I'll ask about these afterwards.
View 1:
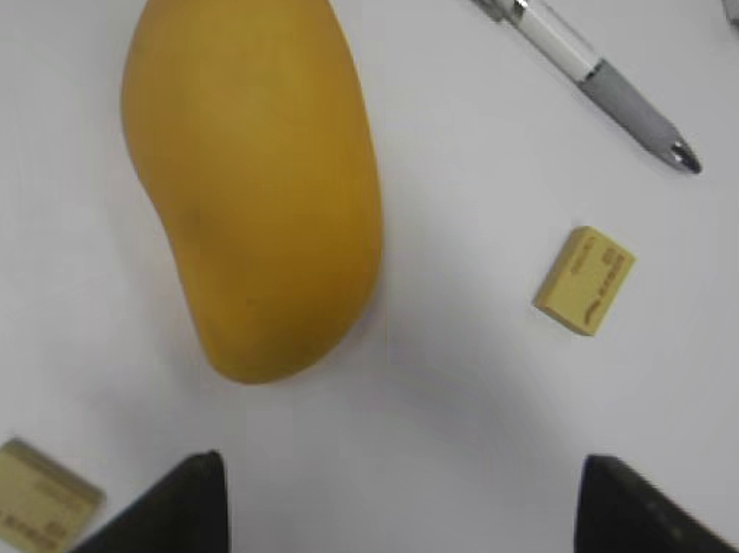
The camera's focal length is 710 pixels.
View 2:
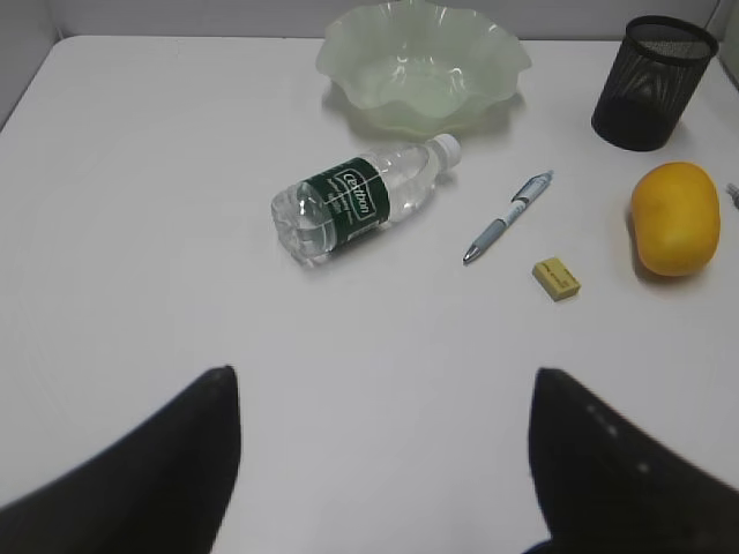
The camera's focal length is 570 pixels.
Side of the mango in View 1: left.
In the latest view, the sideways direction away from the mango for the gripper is left.
